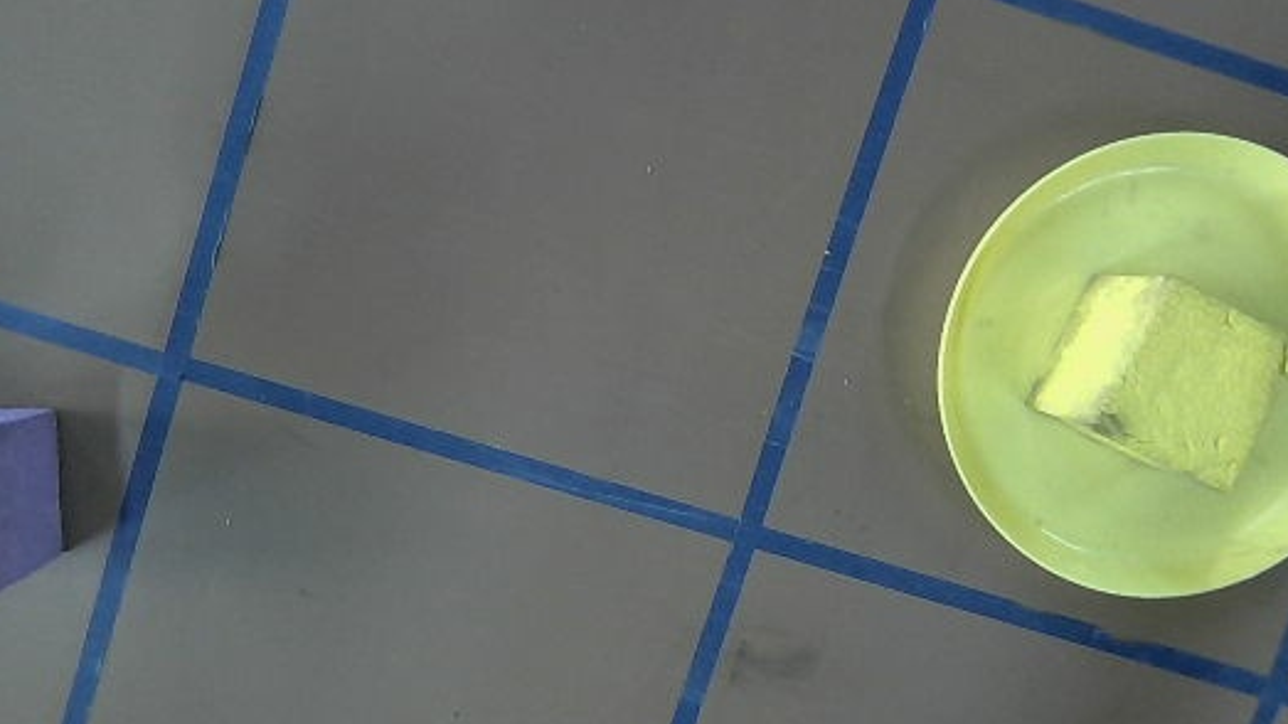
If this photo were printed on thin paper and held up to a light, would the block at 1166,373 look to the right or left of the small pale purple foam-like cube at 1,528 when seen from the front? Right.
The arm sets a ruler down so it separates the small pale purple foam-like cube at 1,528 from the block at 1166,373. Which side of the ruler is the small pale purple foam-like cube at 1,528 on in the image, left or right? Left.
